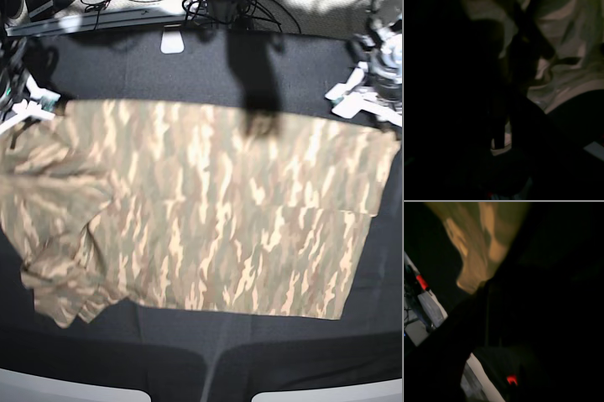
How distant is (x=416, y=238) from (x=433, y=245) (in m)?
0.10

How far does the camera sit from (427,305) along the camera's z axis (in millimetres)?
487

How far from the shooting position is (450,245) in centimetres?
19.6

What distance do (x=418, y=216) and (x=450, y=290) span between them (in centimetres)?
13.2

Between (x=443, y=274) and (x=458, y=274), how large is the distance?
6.8cm

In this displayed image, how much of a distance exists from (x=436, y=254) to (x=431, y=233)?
3.5 cm

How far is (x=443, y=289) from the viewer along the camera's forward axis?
0.31 m

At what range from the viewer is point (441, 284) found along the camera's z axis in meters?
0.31

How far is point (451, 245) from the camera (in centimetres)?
19.3

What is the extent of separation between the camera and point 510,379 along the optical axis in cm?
22.4

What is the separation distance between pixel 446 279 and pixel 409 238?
17.7 cm

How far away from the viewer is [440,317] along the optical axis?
1.463 feet

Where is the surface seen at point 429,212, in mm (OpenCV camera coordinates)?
(-101, -121, 197)

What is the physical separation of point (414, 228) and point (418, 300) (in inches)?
12.95

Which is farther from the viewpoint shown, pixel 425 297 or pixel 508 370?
pixel 425 297

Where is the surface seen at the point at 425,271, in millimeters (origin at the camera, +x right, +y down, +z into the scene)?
(-197, -76, 362)

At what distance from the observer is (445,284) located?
0.28m

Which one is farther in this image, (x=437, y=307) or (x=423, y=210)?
(x=437, y=307)

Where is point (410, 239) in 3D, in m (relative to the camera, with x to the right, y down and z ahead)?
(-0.218, -0.146, 0.336)

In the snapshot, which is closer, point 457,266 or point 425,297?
point 457,266

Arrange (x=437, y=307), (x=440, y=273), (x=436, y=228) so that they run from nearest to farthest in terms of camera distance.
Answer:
(x=436, y=228) < (x=440, y=273) < (x=437, y=307)

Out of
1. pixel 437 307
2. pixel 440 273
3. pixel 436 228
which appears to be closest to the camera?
pixel 436 228

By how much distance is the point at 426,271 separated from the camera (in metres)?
0.35
